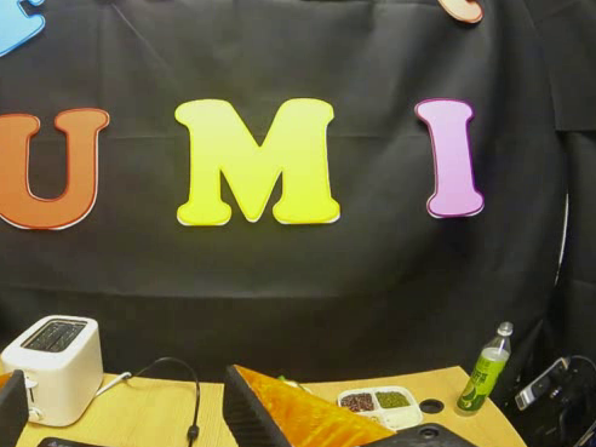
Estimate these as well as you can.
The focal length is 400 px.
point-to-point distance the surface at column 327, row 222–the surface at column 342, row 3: 0.56 m.
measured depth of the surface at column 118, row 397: 0.60 m.
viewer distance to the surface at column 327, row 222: 0.81 m.
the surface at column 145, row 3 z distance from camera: 0.67 m.
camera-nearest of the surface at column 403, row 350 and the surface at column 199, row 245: The surface at column 199, row 245.
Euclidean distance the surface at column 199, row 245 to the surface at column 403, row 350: 0.58 m.
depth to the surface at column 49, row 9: 0.62 m.
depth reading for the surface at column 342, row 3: 0.77 m.
